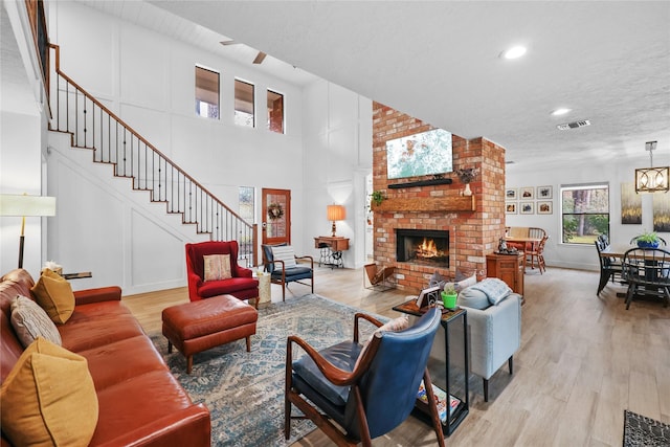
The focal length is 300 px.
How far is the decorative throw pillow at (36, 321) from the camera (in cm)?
164.9
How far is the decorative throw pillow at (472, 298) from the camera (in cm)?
229.9
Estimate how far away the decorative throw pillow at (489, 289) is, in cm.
244.5
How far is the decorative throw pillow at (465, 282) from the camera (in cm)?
267.5
